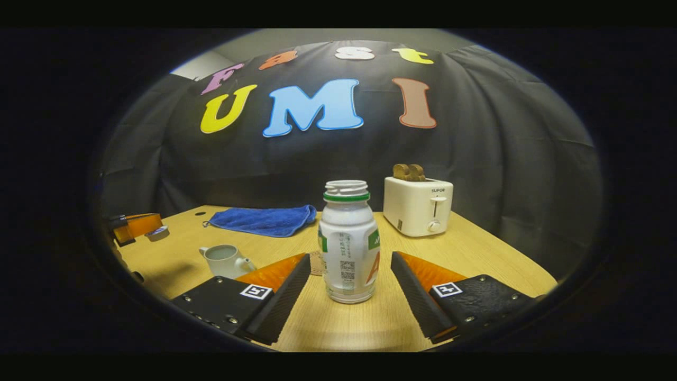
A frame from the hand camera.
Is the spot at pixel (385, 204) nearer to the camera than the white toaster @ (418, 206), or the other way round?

the white toaster @ (418, 206)

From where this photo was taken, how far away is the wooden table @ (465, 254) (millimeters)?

263mm

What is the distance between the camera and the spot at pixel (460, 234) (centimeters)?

35.4cm

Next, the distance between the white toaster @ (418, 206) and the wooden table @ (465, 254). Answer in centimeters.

15.9cm

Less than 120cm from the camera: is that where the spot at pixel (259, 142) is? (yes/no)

yes

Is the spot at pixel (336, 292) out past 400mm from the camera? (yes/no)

no

